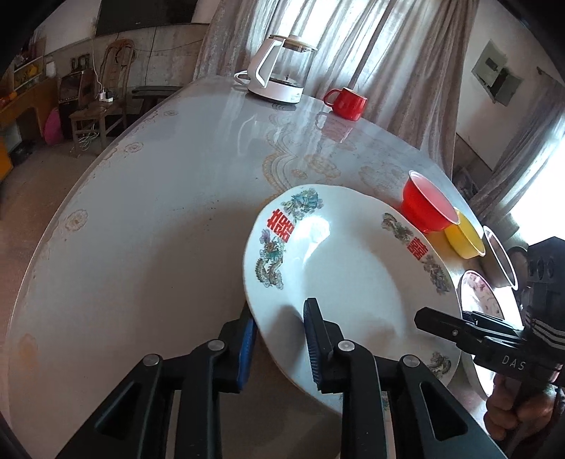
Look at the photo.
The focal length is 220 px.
> Which is closer: the point at (431, 296), the point at (276, 366)?
It's the point at (276, 366).
> Which is closer: the point at (350, 308), the point at (213, 368)?
It's the point at (213, 368).
> Which is closer: the point at (217, 101), the point at (349, 106)?
It's the point at (217, 101).
> Please report the distance between the lens and the point at (391, 333). A rough figure will do.
Roughly 146 mm.
